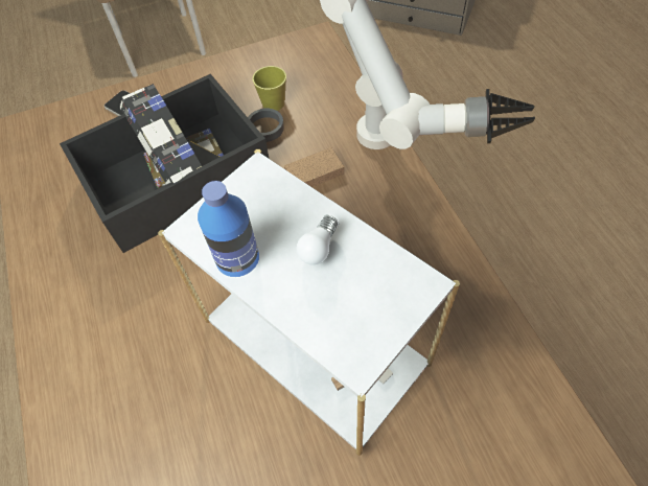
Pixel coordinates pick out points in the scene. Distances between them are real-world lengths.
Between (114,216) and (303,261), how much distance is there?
0.520 m

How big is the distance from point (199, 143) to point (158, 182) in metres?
0.142

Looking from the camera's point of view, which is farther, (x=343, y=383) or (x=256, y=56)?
(x=256, y=56)

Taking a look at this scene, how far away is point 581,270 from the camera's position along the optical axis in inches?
85.63

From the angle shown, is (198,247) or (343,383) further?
(198,247)

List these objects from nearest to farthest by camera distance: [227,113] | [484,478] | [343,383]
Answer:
1. [343,383]
2. [484,478]
3. [227,113]

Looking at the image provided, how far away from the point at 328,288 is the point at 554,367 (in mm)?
517

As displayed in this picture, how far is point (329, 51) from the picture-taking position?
1.526m

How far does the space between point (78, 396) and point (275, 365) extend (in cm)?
37.4

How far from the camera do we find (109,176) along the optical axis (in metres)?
1.315

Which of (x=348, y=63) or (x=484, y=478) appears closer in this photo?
(x=484, y=478)

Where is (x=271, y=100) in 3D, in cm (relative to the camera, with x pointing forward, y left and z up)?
(137.2, 13.2, 35.4)

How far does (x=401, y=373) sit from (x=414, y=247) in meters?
0.286

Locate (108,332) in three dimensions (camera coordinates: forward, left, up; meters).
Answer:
(1.099, 0.432, -0.180)

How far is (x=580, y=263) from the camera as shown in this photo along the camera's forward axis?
2.190 m

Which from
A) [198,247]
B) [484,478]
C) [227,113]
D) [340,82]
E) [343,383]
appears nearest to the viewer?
[343,383]

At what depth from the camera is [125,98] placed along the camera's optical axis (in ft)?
3.662

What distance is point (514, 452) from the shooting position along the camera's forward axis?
0.946 meters

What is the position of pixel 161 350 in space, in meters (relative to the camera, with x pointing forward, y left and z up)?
(1.074, 0.318, -0.210)

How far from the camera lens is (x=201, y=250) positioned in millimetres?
814

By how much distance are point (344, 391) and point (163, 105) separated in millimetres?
685

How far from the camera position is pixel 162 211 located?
117.6 cm

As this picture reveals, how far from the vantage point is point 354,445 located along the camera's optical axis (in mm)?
951
